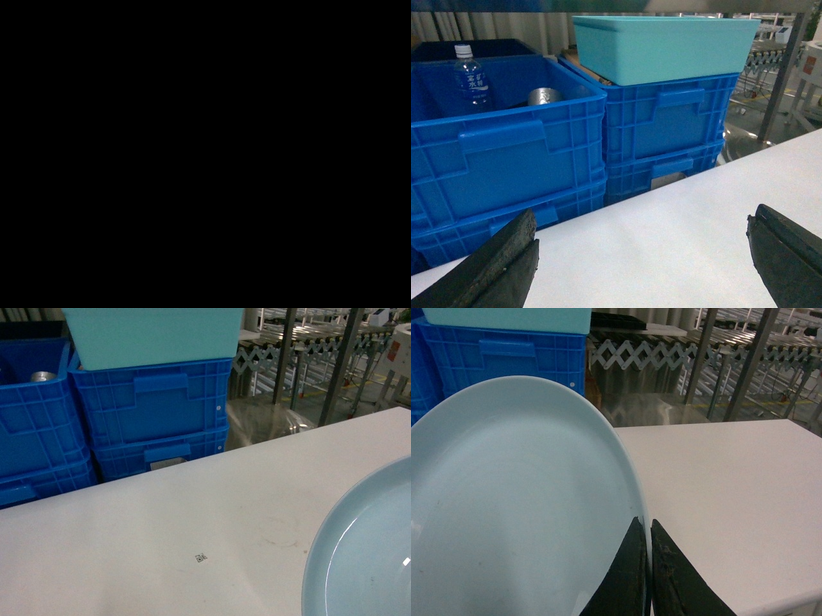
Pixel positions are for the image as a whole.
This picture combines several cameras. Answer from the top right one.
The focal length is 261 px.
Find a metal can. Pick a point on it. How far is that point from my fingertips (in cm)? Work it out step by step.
Where the fingertips would meet: pixel (645, 218), depth ≈ 10.0 cm
Metal can: pixel (544, 97), depth ≈ 53.9 cm
Forward = object depth - fingertip depth = 53.9 - 10.0 = 43.9 cm
Right of the fingertips ≈ -16.9 cm
Down from the fingertips ≈ -15.2 cm
Straight-line distance = √(forward² + right² + down²) = √(43.9² + (-16.9)² + (-15.2)²) = 49.4 cm
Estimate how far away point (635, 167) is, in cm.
53.6
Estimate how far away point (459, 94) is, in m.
0.628
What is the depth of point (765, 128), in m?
1.274
